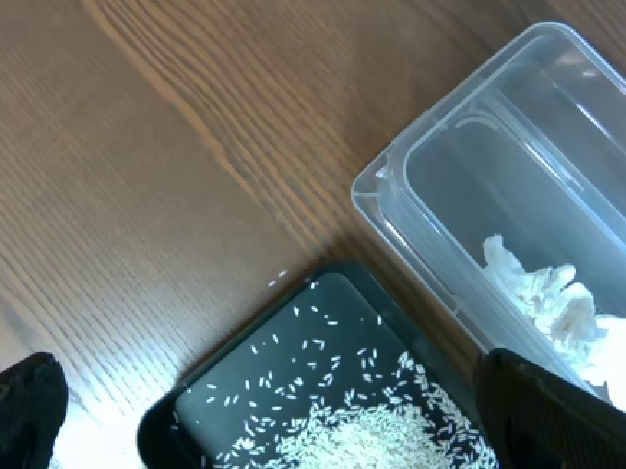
Measured left/right from the fingertips, the white tissue @ <610, 347> sits 222 millimetres to the right.
In camera coordinates, the white tissue @ <610, 347> has a depth of 297 millimetres.
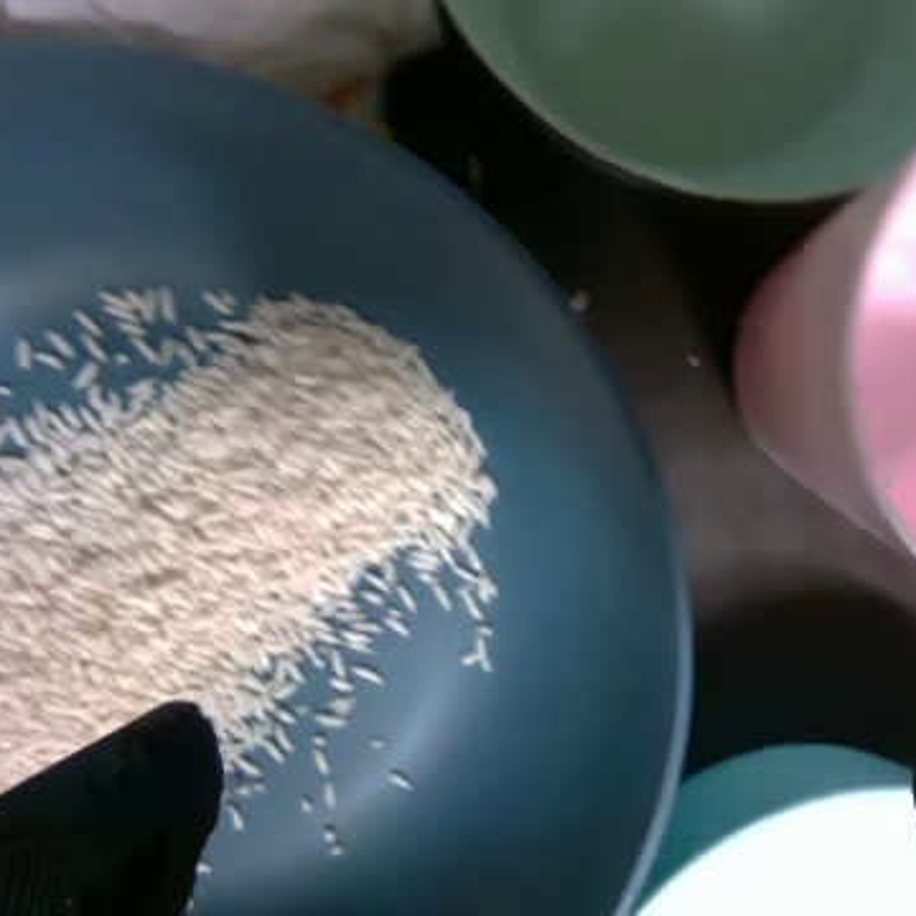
Measured left/right from the fingertips, the mint green bowl @ <749, 100> sits 42 millimetres to the right.
In camera coordinates, the mint green bowl @ <749, 100> has a depth of 183 millimetres.
